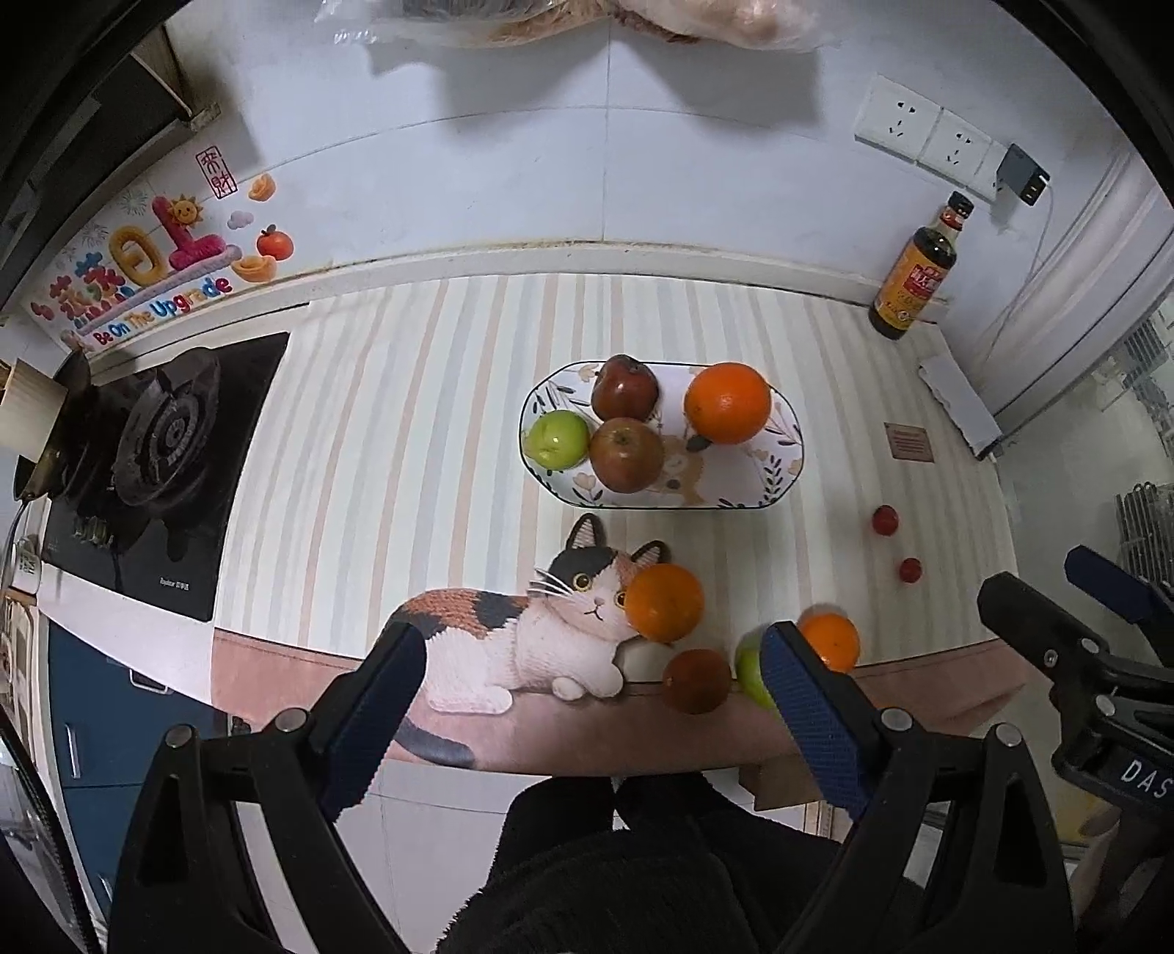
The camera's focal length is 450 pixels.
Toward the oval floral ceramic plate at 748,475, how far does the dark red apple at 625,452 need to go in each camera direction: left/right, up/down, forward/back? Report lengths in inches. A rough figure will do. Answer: 5 in to the right / 1 in down / 2 in forward
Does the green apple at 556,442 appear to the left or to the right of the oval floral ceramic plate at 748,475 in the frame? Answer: Left
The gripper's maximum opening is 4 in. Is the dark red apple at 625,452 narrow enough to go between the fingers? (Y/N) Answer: Y
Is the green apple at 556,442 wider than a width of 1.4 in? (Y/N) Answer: Y
